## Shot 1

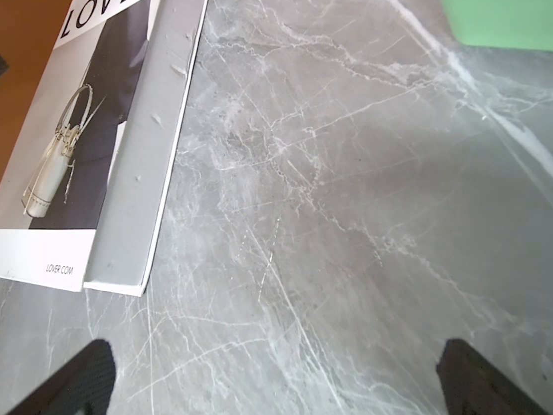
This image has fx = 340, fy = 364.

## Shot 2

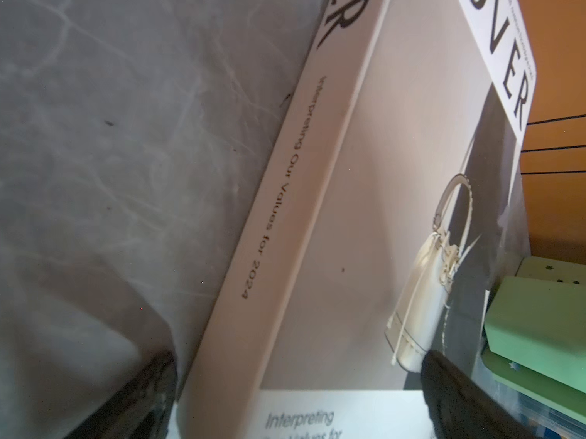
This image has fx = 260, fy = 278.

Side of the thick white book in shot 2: right.
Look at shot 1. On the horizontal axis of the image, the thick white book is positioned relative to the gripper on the left.
